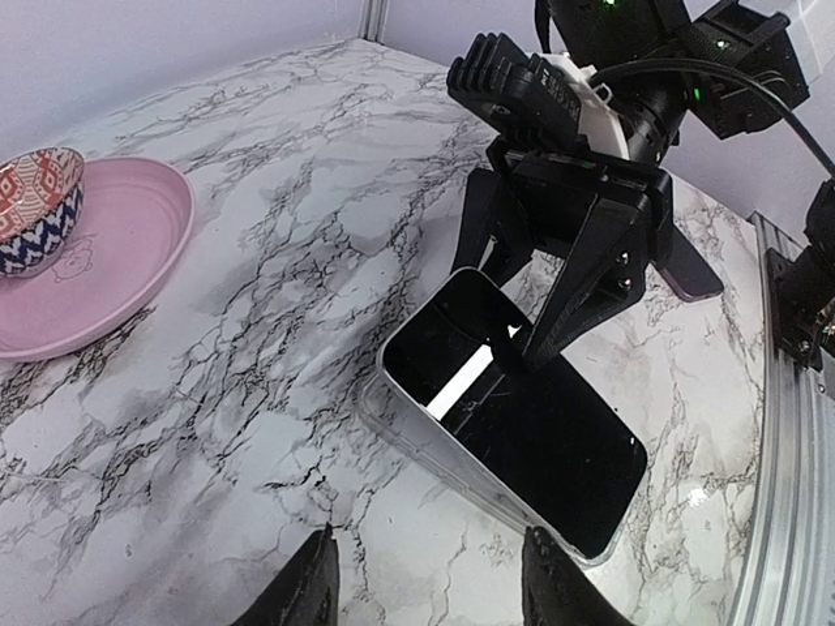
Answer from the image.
In the camera's view, would moving the gripper a little to the right bring it sideways nearer to the phone near <540, 429>? yes
Suppose the phone near <540, 429> were carried across to the other side of the gripper. Would the gripper then be to the right of it, as the camera sees it? yes
